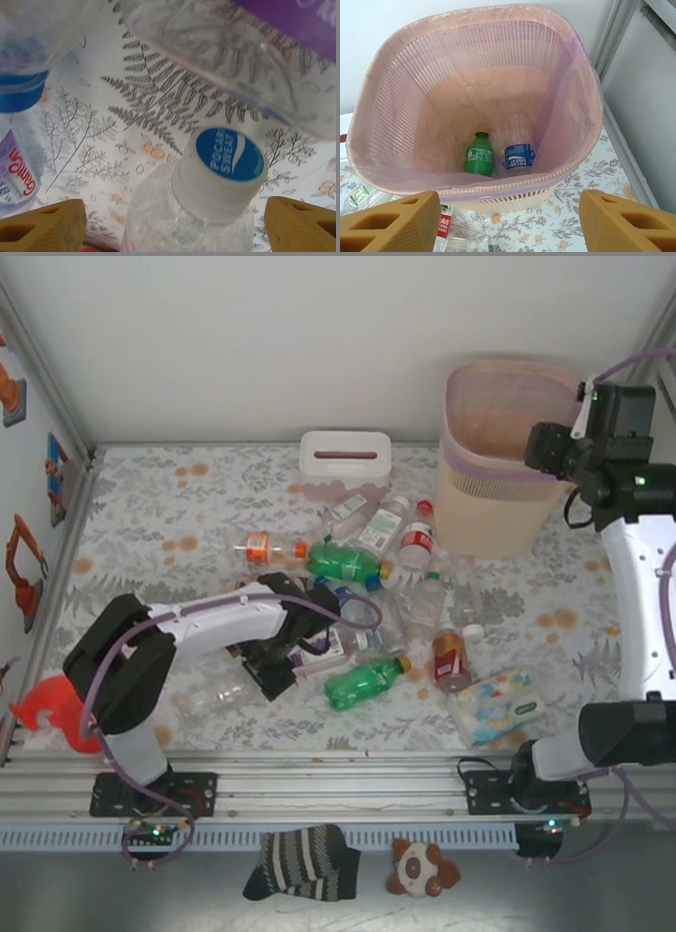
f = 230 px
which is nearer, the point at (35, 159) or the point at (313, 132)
From the camera's viewpoint, the closer of the point at (35, 159) and the point at (313, 132) is the point at (313, 132).

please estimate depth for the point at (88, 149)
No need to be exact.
Relative to the camera, the point at (88, 149) sits at a depth of 162 millimeters.

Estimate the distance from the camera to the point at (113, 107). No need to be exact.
The z-distance from the camera to the point at (113, 107) is 128 millimeters.

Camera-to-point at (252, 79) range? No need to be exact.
The point at (252, 79) lies at roughly 92 millimeters from the camera.

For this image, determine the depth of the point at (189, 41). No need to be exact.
From where the picture was taken, the point at (189, 41) is about 90 millimeters away.

